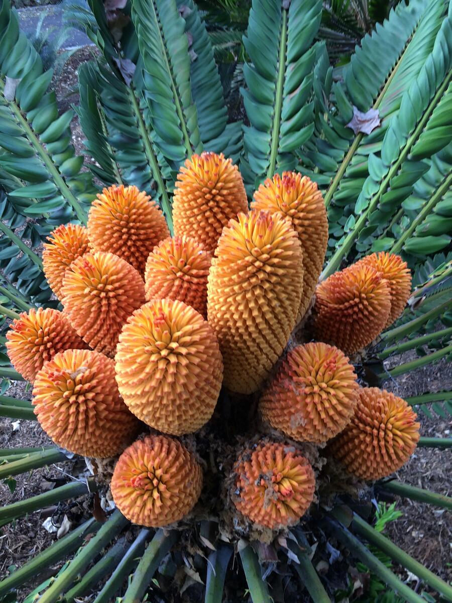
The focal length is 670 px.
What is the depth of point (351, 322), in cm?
115.0
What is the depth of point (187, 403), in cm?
94.5
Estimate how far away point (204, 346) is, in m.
0.933
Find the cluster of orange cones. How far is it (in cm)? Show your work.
Position in the image: (211, 340)
Edges: (30, 310), (410, 409)
Span in pixels = √((410 - 30)² + (409 - 310)²) = 393 px
Real span ≈ 60.0 cm
Distance = focal length × real span / span in pixels = 670 × 60.0 / 393 = 102.3 cm
